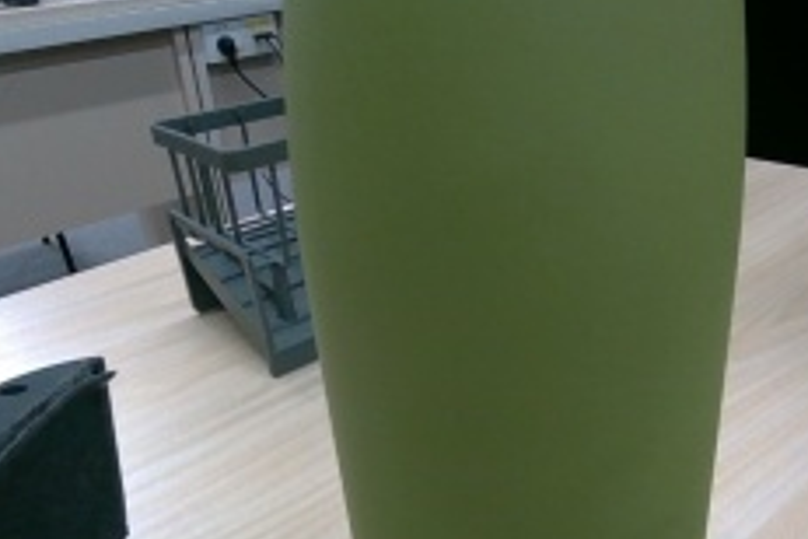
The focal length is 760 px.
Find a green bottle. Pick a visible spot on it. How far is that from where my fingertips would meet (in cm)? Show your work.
Where the fingertips would meet: pixel (491, 376), depth: about 11.4 cm
Green bottle: pixel (515, 36), depth: about 8.4 cm
Forward = object depth - fingertip depth = 8.4 - 11.4 = -3.0 cm
Right of the fingertips: about 0.0 cm
Down from the fingertips: about -4.0 cm
Distance = sqrt(forward^2 + right^2 + down^2) = sqrt((-3.0)^2 + 0.0^2 + (-4.0)^2) = 5.0 cm
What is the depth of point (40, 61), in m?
1.422
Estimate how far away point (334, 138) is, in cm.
9.6
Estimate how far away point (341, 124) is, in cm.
9.5
